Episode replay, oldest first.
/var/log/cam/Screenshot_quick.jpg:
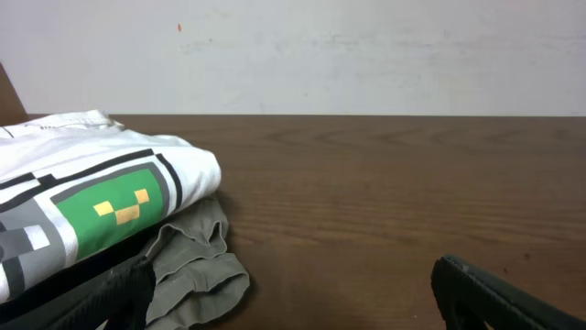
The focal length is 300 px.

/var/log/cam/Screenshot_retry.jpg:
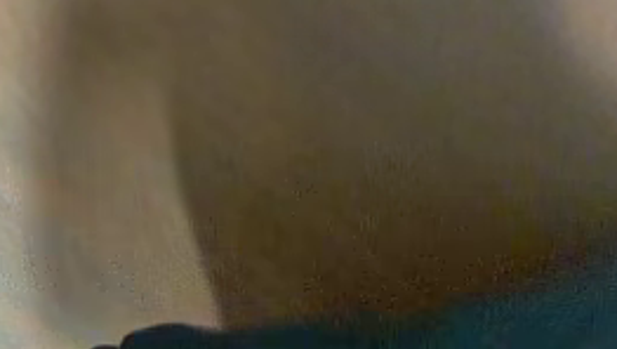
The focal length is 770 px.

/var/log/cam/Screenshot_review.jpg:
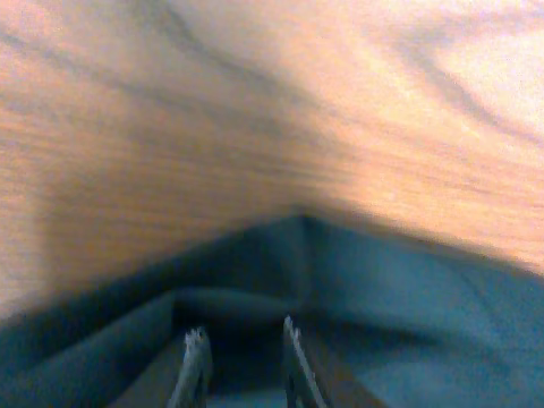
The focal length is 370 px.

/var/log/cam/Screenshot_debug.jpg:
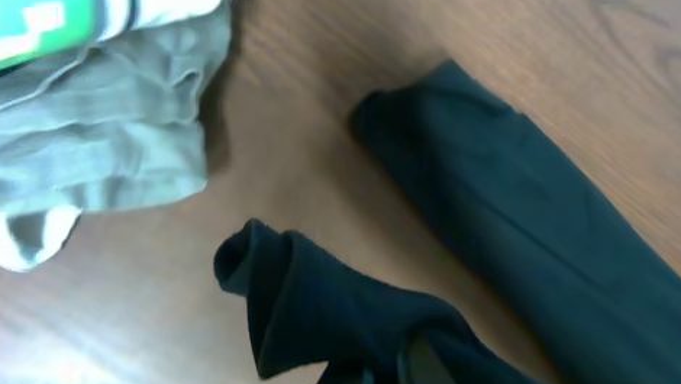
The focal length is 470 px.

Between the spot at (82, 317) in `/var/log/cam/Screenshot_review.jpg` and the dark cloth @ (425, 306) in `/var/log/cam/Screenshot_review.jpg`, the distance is 0.123 m.
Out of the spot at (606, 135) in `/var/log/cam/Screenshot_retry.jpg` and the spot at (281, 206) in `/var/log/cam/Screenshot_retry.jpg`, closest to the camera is the spot at (281, 206) in `/var/log/cam/Screenshot_retry.jpg`.
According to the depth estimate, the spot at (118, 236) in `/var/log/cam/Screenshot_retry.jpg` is 0.149 m from the camera.
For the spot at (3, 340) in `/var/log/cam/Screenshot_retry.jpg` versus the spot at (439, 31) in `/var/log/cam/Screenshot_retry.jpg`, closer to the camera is the spot at (3, 340) in `/var/log/cam/Screenshot_retry.jpg`.
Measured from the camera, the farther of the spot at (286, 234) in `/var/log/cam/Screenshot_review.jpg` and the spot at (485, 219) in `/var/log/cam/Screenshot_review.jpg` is the spot at (485, 219) in `/var/log/cam/Screenshot_review.jpg`.
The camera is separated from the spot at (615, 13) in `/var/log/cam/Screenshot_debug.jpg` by 0.411 m.
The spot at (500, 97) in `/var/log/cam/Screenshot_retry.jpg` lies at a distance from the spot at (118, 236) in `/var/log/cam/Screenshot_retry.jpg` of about 0.087 m.
